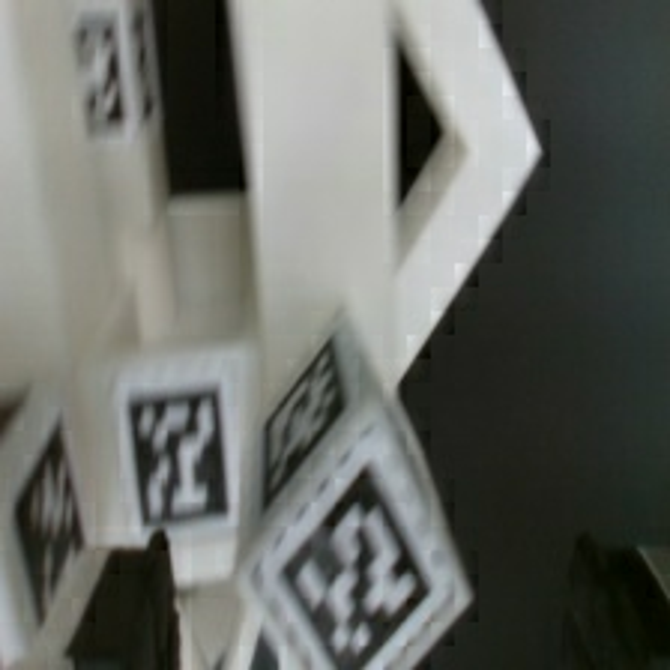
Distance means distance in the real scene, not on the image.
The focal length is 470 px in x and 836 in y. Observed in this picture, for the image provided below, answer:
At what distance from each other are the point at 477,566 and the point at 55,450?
206 millimetres

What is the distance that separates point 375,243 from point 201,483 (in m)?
0.051

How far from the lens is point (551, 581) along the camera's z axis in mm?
254

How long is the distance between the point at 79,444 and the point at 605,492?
0.245 meters

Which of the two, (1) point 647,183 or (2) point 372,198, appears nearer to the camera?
(2) point 372,198

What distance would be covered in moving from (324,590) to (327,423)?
0.65 inches

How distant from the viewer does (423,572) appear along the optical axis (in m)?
0.084

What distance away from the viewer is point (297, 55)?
0.302 feet

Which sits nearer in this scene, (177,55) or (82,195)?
(82,195)

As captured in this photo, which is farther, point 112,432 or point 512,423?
point 512,423

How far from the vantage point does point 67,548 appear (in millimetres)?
96

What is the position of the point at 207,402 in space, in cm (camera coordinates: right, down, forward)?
(-2.9, 0.9, 10.6)

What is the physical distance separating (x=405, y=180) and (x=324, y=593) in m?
0.137

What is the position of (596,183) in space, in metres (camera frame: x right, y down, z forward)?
(0.115, -0.037, 0.213)

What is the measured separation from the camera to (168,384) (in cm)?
10.3

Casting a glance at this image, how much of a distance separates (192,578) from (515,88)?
0.166m

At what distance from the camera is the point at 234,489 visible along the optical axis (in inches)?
4.38

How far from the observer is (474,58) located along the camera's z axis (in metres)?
0.166

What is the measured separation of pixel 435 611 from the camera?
0.283 feet

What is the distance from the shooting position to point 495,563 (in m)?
0.247

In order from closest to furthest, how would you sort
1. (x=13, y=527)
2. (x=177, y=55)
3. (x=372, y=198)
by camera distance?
(x=13, y=527) < (x=372, y=198) < (x=177, y=55)

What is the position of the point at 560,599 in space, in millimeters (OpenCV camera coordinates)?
(120, 82, 258)

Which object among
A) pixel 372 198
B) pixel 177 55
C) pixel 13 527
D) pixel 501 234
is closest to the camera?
pixel 13 527
